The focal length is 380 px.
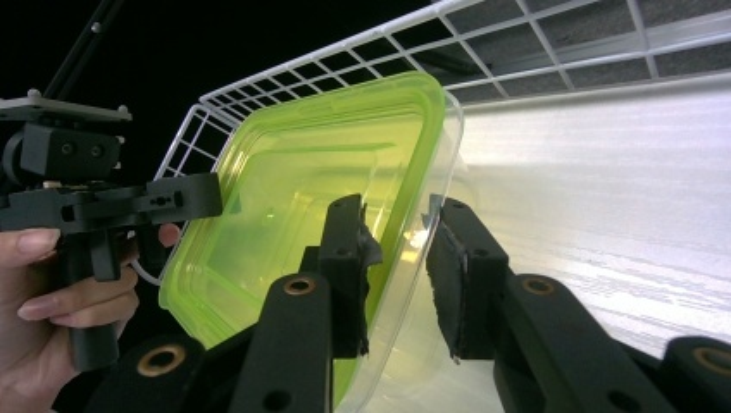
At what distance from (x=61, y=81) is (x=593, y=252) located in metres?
1.14

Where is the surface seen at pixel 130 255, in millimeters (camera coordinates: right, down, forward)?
(-148, 30, 235)

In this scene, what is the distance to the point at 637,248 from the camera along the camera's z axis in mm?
102

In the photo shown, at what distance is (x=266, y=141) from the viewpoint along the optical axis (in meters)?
0.20

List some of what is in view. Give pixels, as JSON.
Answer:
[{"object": "container", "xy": [302, 207]}]

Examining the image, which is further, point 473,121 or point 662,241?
point 473,121

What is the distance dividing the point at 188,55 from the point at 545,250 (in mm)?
1140

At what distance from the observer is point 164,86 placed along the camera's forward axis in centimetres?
100.8

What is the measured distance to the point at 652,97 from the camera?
0.375ft

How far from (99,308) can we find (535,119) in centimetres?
26.0

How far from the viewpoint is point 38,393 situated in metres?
0.23

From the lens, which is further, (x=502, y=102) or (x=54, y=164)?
(x=54, y=164)

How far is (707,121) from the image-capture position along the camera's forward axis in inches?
4.03

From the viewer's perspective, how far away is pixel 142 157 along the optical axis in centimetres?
98.8

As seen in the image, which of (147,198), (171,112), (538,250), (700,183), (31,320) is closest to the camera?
(700,183)

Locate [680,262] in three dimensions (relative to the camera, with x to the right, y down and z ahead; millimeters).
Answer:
(81, 14, 94)

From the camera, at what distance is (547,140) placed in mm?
133
